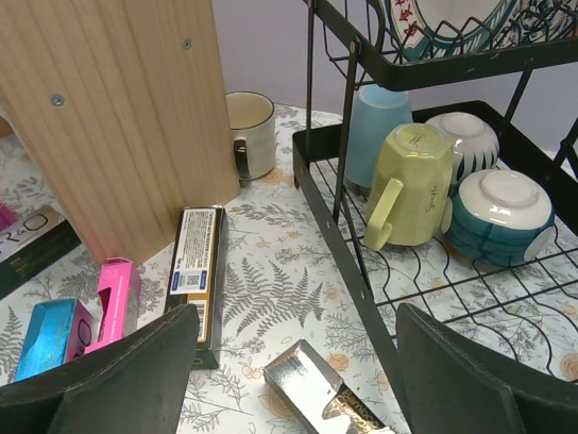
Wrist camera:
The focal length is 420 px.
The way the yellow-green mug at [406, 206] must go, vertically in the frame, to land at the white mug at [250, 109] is up.
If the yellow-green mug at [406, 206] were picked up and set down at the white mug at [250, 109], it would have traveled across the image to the left.
